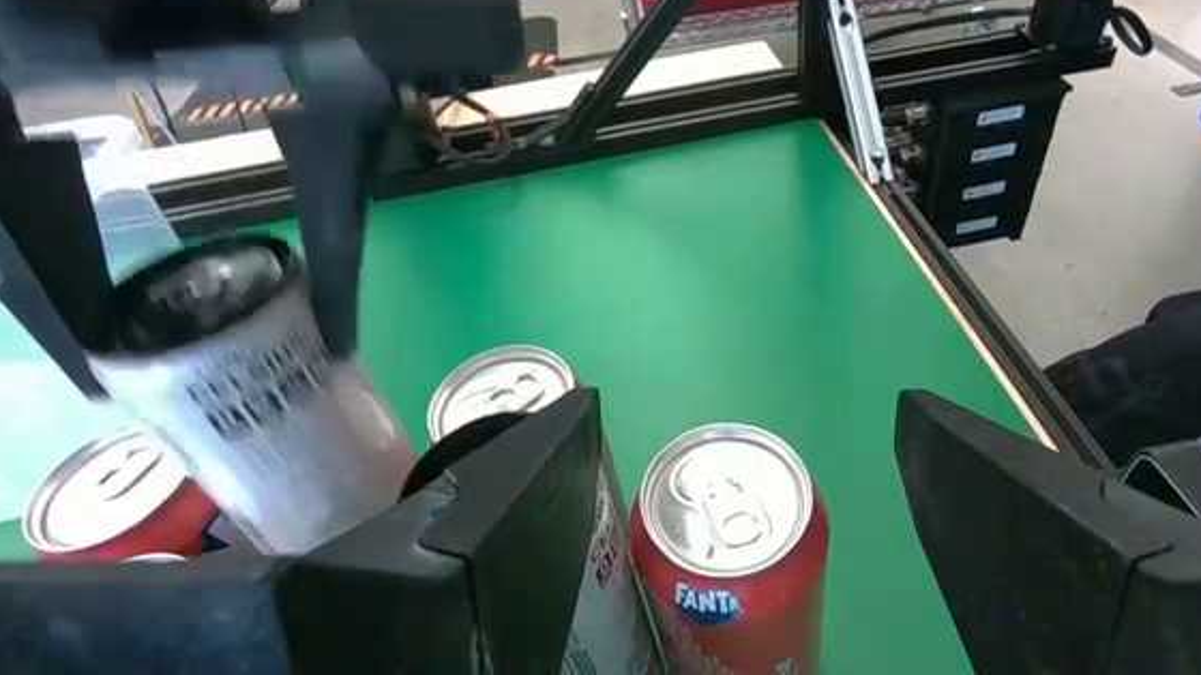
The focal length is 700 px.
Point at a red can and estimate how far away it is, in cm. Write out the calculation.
Pixel: (723, 547)
Opposite edges: (631, 548), (828, 548)
Span in pixels = 828 - 631 = 197 px
True span ≈ 6.1 cm
Distance = focal length * true span / span in pixels = 700 * 6.1 / 197 = 21.7 cm
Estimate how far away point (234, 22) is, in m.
0.166
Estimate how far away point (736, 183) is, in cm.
55.8
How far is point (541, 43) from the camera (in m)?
2.900
